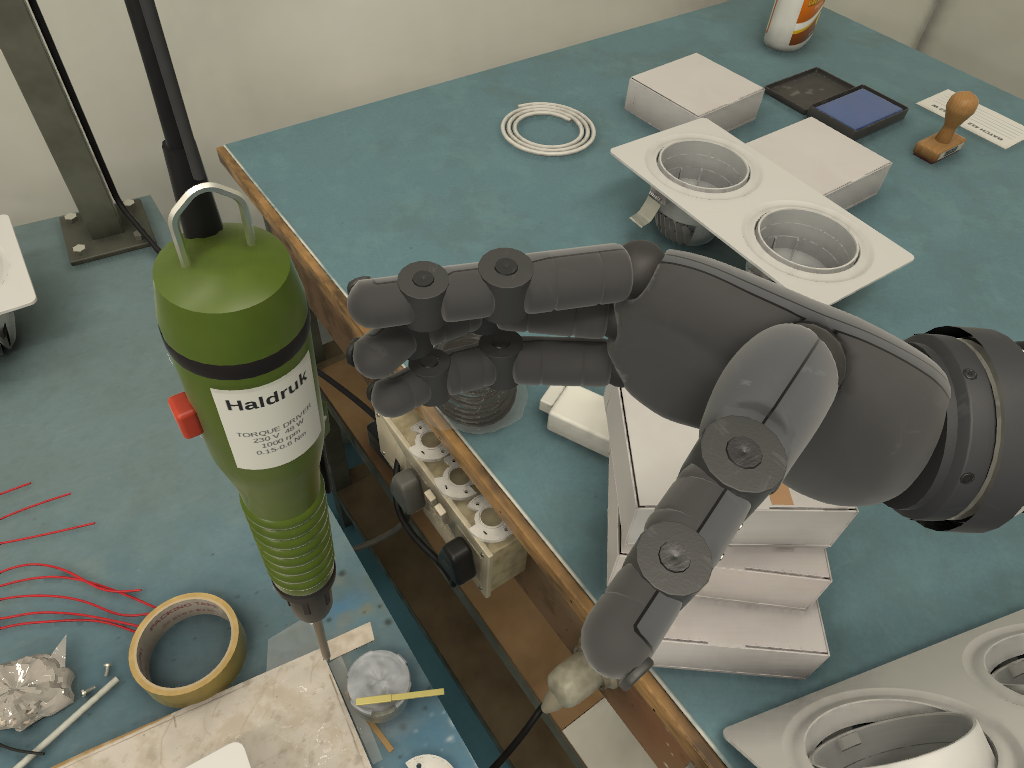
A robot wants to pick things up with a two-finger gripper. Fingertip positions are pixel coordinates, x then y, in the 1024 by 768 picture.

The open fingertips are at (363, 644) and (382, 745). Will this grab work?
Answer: Yes

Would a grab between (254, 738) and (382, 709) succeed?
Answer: No

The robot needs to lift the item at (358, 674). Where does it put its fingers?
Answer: [[383, 640], [406, 735]]

